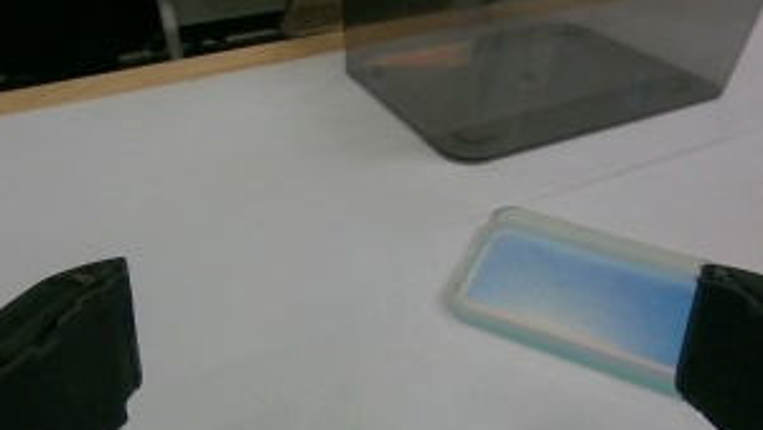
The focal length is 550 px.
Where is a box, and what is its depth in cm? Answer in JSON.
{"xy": [520, 52], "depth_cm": 27.6}
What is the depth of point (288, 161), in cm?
31.9
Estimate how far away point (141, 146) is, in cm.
33.5
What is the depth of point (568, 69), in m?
0.297
